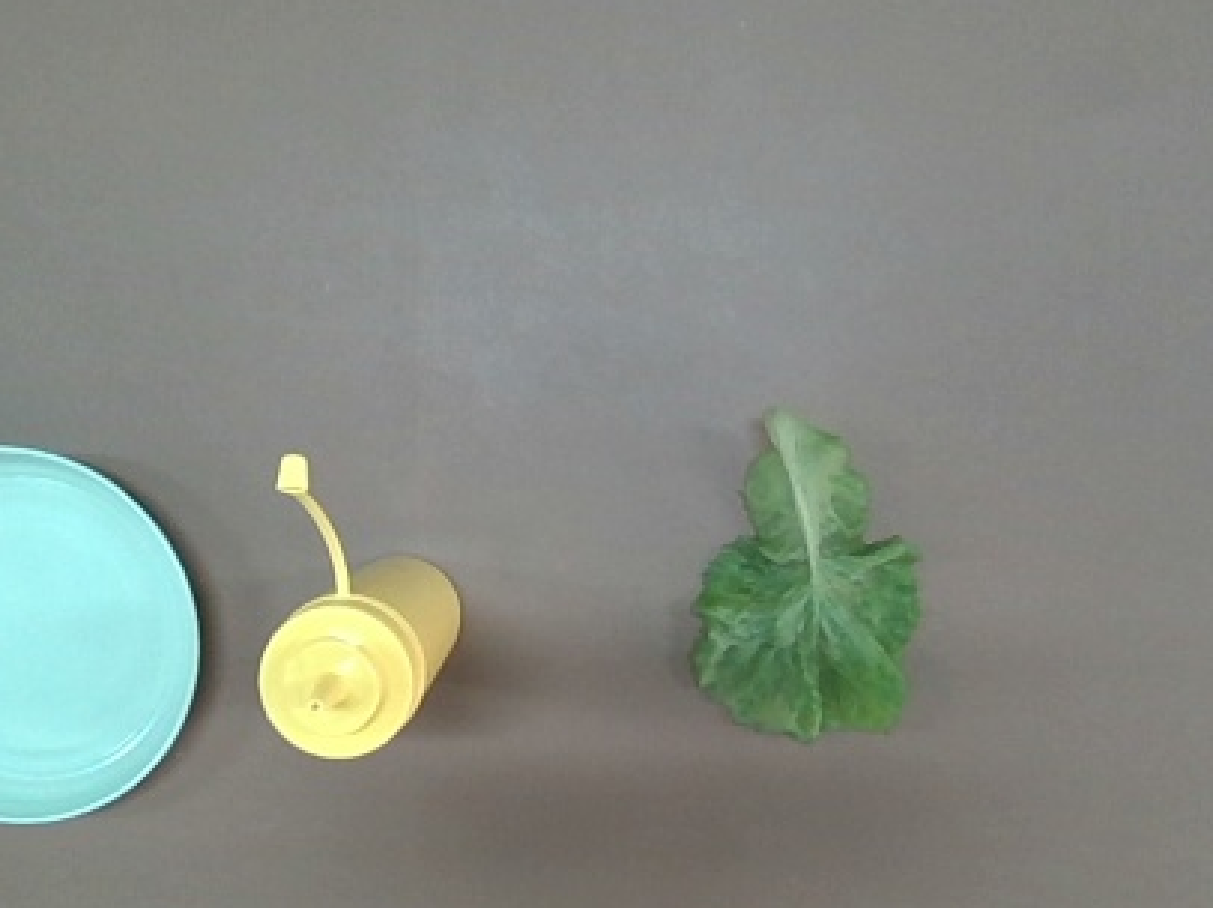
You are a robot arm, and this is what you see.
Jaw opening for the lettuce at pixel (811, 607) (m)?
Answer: 0.109 m.
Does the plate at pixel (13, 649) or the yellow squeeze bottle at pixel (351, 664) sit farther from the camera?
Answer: The plate.
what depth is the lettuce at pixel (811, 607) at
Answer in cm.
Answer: 59.1 cm.
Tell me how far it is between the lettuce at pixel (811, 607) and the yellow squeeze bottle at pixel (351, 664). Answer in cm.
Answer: 25.7 cm.
